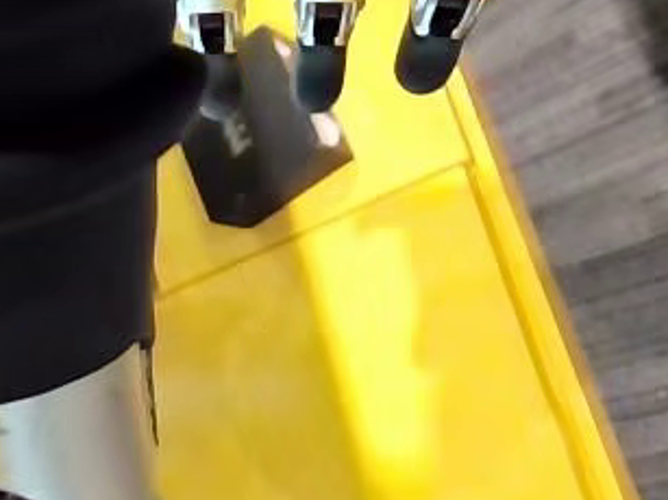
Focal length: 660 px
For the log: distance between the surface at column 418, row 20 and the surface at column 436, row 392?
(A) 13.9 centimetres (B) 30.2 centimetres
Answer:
B
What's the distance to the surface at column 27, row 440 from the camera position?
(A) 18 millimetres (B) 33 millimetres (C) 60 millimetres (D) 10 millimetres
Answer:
C
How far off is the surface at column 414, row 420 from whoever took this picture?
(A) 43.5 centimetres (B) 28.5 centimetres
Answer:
A
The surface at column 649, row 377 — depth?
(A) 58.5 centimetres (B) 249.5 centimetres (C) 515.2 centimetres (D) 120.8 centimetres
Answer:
A
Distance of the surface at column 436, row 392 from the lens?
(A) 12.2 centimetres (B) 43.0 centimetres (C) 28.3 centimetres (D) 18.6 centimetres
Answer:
B
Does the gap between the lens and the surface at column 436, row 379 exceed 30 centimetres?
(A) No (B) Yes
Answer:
B
